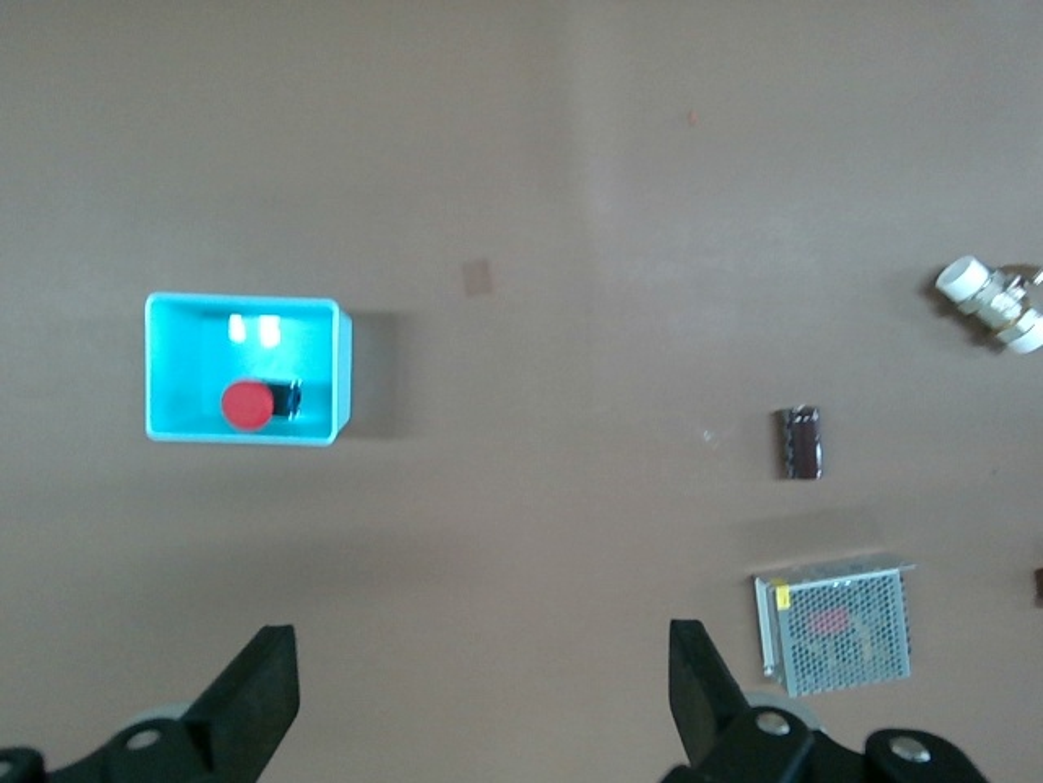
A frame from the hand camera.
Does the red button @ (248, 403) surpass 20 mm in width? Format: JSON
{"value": true}

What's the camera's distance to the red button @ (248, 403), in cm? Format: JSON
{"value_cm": 46.8}

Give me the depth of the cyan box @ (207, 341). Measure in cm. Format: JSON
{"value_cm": 53.4}

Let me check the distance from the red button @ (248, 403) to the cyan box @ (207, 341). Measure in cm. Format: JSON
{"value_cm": 10.6}

